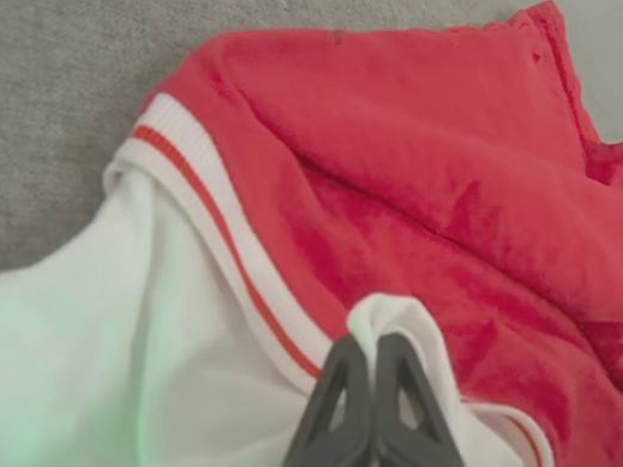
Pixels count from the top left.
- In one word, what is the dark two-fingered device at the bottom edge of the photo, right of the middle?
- Gripper
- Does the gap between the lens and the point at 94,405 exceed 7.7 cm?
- yes
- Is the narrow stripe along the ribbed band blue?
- No, the narrow stripe is red.
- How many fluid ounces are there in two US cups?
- There are 16 US fluid ounces in two US cups.
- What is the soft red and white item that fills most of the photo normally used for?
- It looks like a garment, which is normally worn on the body.
